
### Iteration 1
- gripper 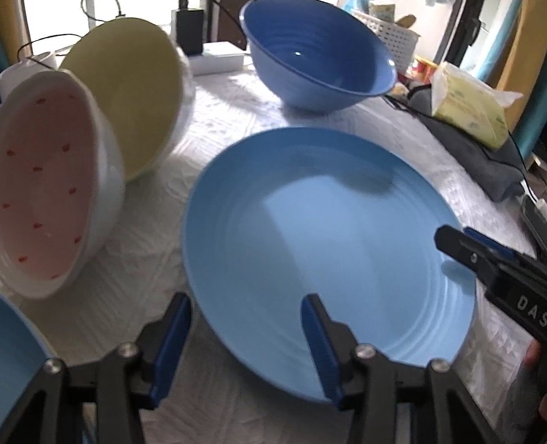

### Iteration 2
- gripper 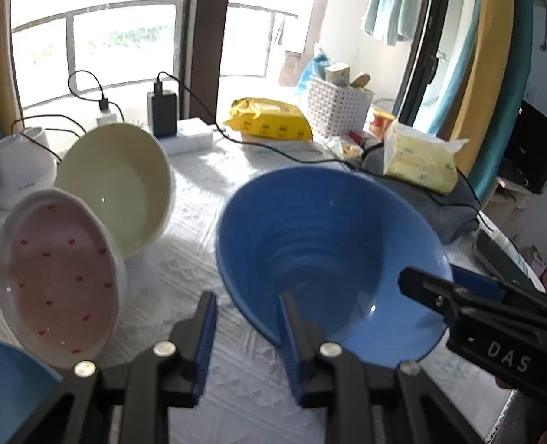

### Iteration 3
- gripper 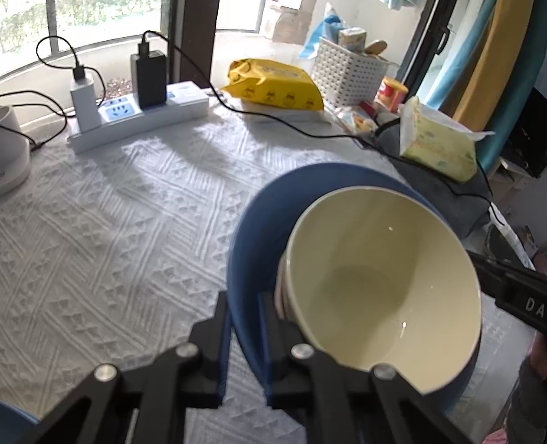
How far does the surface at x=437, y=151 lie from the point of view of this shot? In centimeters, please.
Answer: roughly 30.5cm
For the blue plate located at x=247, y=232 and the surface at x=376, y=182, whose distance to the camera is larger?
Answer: the surface at x=376, y=182
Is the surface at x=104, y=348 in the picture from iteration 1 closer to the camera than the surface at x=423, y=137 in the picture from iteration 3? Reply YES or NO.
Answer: YES
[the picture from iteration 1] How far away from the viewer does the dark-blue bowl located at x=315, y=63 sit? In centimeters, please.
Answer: roughly 27.3cm
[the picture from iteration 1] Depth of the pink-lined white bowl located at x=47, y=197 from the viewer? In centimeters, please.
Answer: roughly 13.1cm
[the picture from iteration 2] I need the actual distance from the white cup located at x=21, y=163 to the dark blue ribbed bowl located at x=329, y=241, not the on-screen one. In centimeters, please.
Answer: roughly 39.6cm
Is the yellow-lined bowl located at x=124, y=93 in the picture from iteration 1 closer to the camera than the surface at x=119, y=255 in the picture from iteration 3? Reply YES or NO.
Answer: YES
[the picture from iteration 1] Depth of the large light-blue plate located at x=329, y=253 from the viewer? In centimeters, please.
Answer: roughly 16.3cm
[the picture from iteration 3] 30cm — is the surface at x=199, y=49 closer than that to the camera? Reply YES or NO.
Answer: NO
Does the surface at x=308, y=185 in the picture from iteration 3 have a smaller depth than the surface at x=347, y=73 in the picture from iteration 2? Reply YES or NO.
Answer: YES
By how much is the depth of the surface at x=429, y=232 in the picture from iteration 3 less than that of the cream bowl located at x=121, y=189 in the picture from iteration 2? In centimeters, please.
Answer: 7.2cm
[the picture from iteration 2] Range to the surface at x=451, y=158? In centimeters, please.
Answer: roughly 34.1cm
